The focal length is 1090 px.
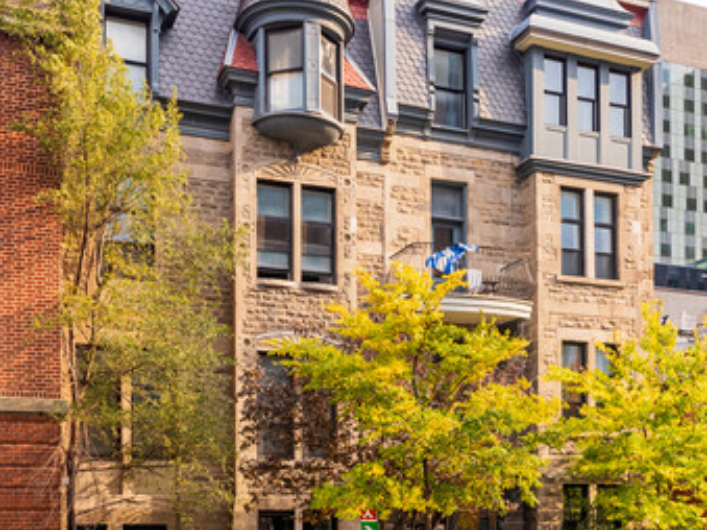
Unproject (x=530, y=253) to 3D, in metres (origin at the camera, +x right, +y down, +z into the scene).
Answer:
(4.34, -0.28, 26.53)

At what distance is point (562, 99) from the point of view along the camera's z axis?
89.9 feet

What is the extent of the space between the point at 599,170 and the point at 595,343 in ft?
14.8

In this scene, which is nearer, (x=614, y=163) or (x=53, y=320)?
(x=53, y=320)

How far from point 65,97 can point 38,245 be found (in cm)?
276

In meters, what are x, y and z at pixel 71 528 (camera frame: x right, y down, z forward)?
(-5.17, 4.84, 20.06)

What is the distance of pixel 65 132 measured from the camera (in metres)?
18.9

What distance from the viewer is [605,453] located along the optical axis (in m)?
22.0

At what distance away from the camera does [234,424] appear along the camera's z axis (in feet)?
73.7

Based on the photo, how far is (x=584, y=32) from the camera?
27.2 metres

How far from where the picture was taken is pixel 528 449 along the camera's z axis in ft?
62.1

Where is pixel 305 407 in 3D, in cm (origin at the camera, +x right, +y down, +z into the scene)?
(-87, 261, 1988)

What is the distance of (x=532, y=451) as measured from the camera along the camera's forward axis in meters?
19.5

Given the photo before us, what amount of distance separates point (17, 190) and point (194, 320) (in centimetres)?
398

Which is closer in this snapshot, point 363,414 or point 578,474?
point 363,414

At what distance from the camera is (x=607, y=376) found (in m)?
23.1

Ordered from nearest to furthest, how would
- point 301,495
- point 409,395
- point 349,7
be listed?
point 409,395
point 301,495
point 349,7

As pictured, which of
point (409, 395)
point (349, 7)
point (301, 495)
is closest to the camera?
point (409, 395)

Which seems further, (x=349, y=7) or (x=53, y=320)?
(x=349, y=7)

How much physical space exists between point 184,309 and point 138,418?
2202 millimetres

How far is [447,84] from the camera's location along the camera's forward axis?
26721 millimetres

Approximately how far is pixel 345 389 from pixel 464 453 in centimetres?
224

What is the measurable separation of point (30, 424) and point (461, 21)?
14.2m
